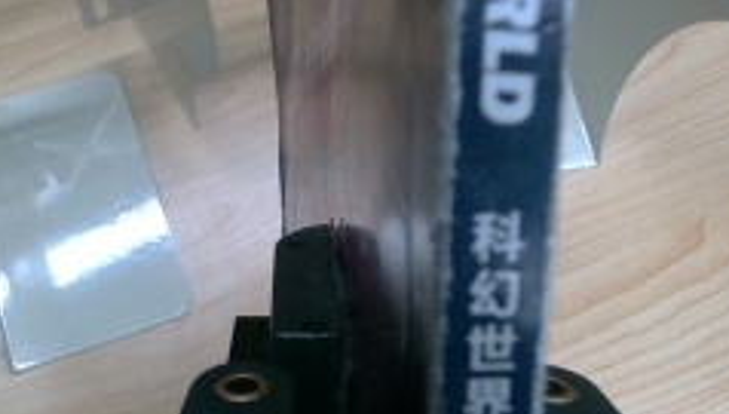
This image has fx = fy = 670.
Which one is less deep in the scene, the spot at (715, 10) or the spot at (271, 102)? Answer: spot at (715, 10)
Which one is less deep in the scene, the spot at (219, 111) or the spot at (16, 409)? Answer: spot at (16, 409)
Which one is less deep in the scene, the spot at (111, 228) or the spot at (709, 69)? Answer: spot at (111, 228)
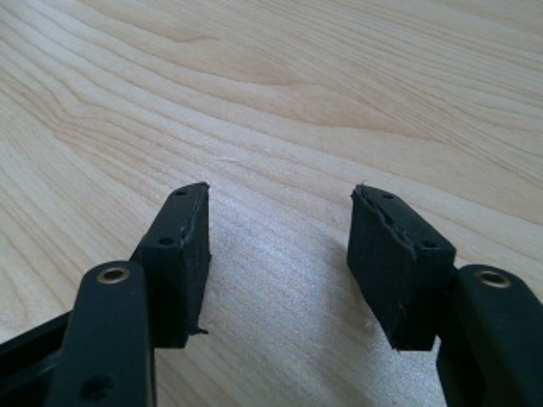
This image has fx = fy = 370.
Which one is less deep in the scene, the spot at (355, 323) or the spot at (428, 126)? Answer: spot at (355, 323)
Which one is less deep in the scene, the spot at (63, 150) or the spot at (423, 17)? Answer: spot at (63, 150)
